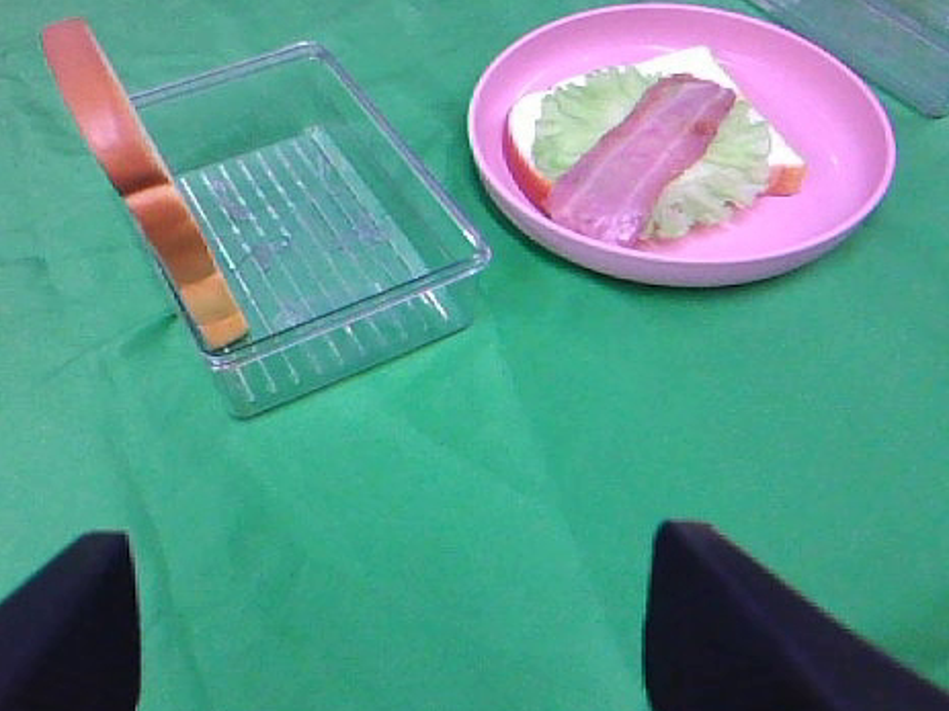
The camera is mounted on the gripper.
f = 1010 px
Left or right: which way must the jaws travel to line up with the lettuce @ column 730, row 177?
Options: left | right
Answer:
right
Estimate the camera's range to the lettuce @ column 730, row 177.
Options: 51 inches | 83 inches | 32 inches | 19 inches
Answer:
19 inches
